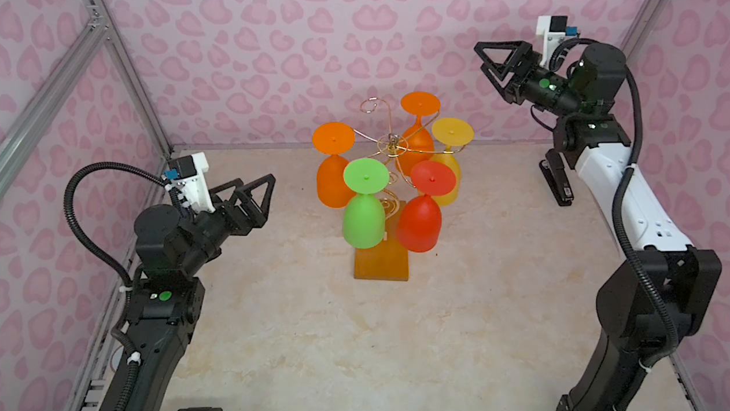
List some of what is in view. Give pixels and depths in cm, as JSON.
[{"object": "green wine glass", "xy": [364, 211], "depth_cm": 76.1}, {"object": "wooden rack base", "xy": [386, 260], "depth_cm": 98.6}]
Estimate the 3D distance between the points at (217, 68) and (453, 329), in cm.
81.9
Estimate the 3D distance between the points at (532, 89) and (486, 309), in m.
0.477
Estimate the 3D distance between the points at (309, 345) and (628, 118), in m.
0.927
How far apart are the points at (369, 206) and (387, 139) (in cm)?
12.6
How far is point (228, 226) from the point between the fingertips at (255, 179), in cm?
10.4
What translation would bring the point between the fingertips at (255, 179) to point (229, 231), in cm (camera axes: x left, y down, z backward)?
2.6, 7.9, 6.4
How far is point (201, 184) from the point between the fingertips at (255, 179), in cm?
11.0
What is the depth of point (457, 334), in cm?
88.7
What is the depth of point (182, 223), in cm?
56.4
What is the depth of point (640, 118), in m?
0.640
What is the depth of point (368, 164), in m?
0.721
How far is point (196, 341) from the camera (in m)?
0.883
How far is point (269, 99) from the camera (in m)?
1.146
